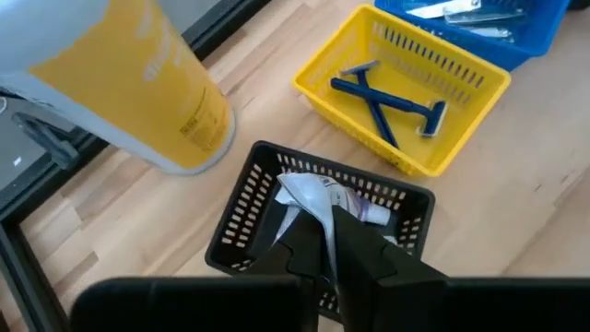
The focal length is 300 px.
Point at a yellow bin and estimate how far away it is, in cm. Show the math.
Pixel: (427, 72)
Edge pixels: (332, 37), (471, 133)
Size in the image = sqrt((471 - 332)^2 + (133 - 37)^2) = 169 px
True size ≈ 15.2 cm
Distance from the camera = focal length * true size / size in the image = 300 * 15.2 / 169 = 27.0 cm
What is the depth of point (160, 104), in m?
0.219
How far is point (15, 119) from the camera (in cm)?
33.2
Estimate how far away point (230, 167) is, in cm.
32.1
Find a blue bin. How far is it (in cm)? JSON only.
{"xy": [507, 54], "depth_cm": 25.6}
